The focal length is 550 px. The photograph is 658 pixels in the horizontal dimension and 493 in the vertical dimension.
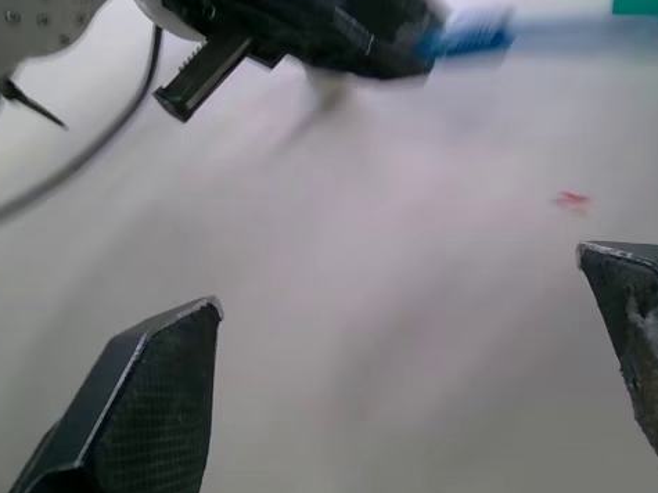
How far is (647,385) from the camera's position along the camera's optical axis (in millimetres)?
78

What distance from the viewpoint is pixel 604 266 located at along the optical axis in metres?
0.092

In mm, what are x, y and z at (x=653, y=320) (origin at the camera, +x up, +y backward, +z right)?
(-10, -74, 46)

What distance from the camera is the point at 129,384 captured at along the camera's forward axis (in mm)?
70

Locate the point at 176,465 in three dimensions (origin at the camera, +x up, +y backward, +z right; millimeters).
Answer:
(-31, -76, -21)

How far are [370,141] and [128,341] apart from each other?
210 mm

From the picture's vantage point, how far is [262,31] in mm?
187

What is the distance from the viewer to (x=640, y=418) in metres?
0.082

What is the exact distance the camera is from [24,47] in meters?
0.219

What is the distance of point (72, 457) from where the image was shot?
0.199 ft

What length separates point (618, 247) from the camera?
0.090m

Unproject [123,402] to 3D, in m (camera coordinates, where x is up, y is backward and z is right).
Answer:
(-0.019, -0.068, -0.026)

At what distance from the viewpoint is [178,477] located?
0.076 metres
